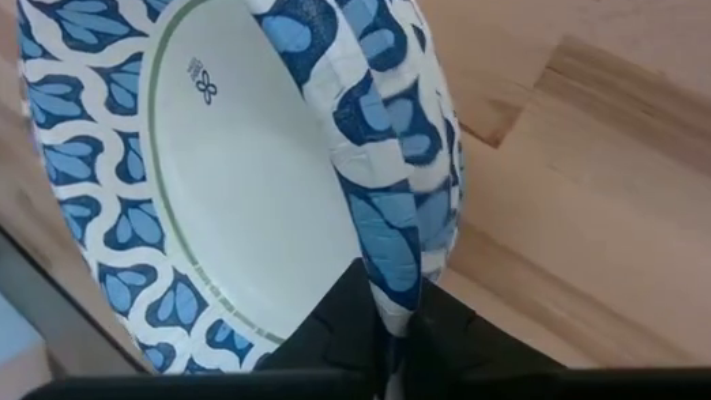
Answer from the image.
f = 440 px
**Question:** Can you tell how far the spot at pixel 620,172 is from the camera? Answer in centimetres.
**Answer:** Looks like 14 centimetres.

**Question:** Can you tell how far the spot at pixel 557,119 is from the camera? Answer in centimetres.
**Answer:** Looks like 15 centimetres.

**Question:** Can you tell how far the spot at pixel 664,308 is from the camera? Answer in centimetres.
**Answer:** Looks like 15 centimetres.

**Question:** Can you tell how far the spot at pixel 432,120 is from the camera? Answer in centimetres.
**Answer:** Looks like 9 centimetres.

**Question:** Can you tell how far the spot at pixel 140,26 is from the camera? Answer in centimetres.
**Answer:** Looks like 16 centimetres.

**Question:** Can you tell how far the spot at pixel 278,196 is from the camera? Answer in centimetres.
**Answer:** Looks like 16 centimetres.

